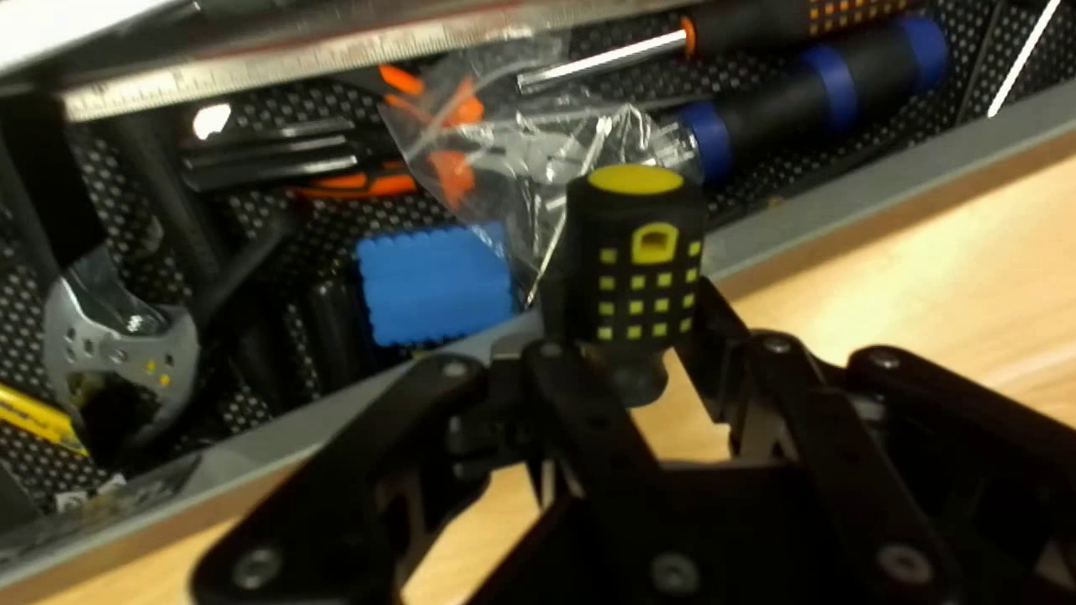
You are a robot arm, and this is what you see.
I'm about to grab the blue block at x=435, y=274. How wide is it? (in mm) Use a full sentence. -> The real width of the blue block at x=435, y=274 is roughly 53 millimetres.
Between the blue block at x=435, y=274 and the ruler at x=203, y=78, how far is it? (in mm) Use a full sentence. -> The blue block at x=435, y=274 lies at a distance from the ruler at x=203, y=78 of about 106 millimetres.
